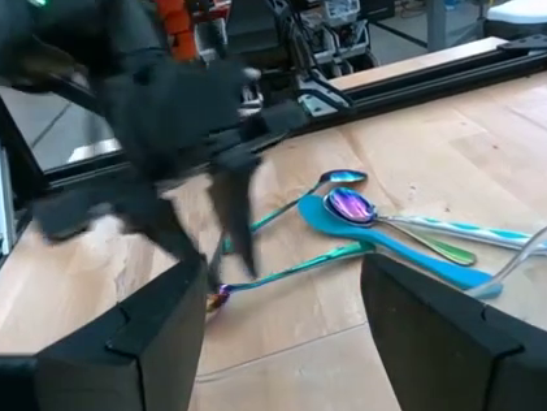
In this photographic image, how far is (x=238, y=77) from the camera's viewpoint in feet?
0.70

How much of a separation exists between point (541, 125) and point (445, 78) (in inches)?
5.97

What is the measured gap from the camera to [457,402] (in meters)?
0.07

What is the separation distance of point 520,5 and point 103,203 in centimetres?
194.1

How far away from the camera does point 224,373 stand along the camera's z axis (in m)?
0.28

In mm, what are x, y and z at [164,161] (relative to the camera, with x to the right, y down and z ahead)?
(-64, -25, 240)

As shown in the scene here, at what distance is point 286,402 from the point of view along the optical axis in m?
0.26

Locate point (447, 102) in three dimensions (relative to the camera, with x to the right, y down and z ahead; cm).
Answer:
(22.2, -13.3, 55.3)

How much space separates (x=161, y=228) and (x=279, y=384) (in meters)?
0.12

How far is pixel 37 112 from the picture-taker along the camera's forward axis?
11.855ft

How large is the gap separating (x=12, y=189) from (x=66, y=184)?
0.07 m

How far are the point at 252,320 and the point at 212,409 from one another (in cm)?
7.1

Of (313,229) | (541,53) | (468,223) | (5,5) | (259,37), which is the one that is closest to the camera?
(5,5)

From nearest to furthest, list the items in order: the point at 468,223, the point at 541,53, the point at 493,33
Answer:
1. the point at 468,223
2. the point at 541,53
3. the point at 493,33

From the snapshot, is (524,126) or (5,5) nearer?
(5,5)

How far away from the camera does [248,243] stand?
0.28m

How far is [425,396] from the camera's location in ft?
0.26

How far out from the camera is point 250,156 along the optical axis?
0.876ft

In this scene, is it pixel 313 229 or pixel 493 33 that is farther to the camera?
pixel 493 33

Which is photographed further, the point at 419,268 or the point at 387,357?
the point at 419,268

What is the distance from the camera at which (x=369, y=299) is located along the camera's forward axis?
0.10 metres

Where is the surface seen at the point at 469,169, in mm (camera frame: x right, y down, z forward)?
(189, -35, 420)

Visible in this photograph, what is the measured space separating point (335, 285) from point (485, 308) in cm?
25.6
